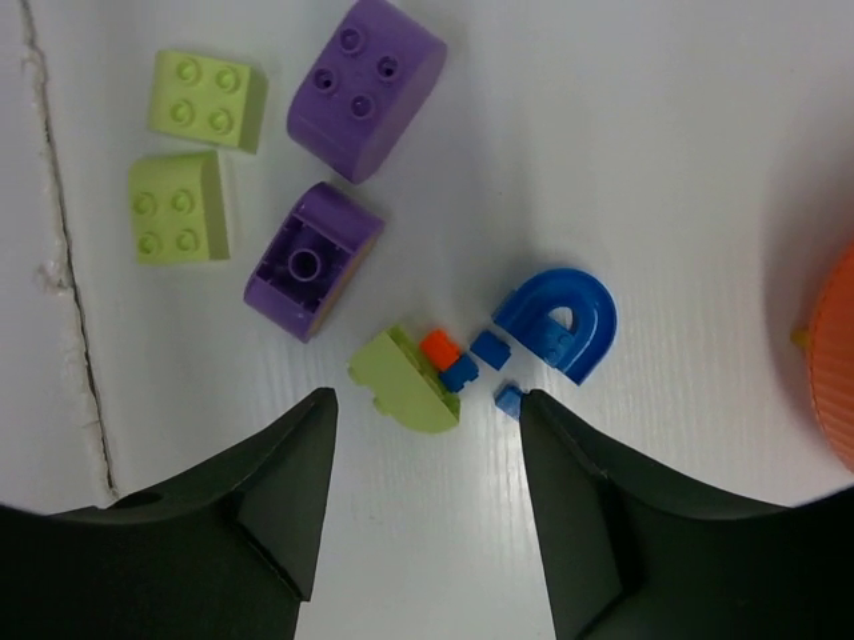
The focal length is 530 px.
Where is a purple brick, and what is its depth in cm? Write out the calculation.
Location: (371, 79)
Opposite edges: (319, 57), (410, 120)
Apparent span = √((410 − 319)² + (120 − 57)²) = 111 px
True span ≈ 4.2 cm
Depth = focal length × true span ÷ apparent span = 530 × 4.2 ÷ 111 = 20.1 cm
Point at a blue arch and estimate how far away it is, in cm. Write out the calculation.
Location: (574, 350)
Opposite edges: (524, 284), (607, 349)
Apparent span = √((607 − 524)² + (349 − 284)²) = 105 px
True span ≈ 4.5 cm
Depth = focal length × true span ÷ apparent span = 530 × 4.5 ÷ 105 = 22.7 cm
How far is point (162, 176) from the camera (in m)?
0.21
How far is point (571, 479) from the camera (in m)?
0.10
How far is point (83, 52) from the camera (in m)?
0.22
